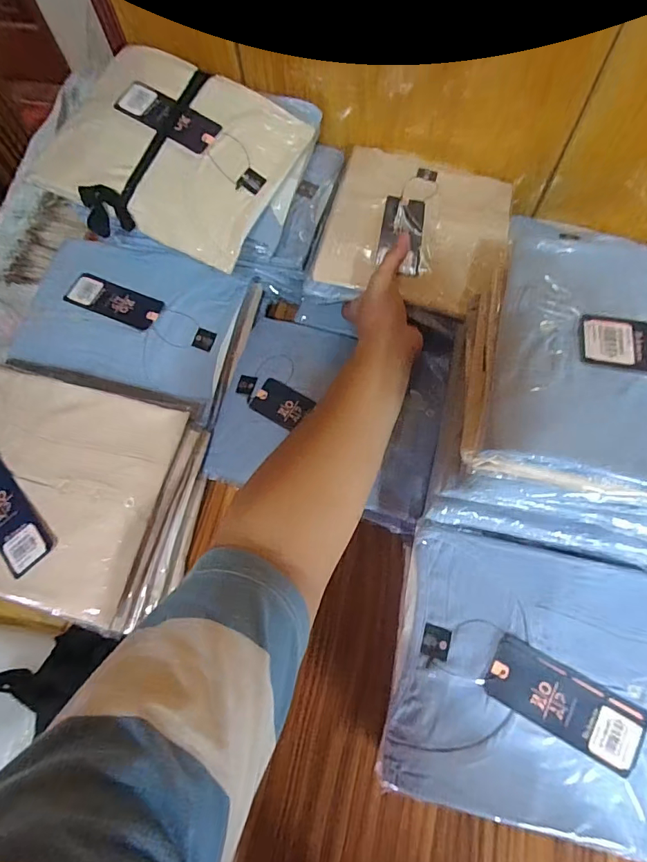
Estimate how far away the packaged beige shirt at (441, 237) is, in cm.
53.4
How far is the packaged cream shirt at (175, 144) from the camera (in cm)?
50.5
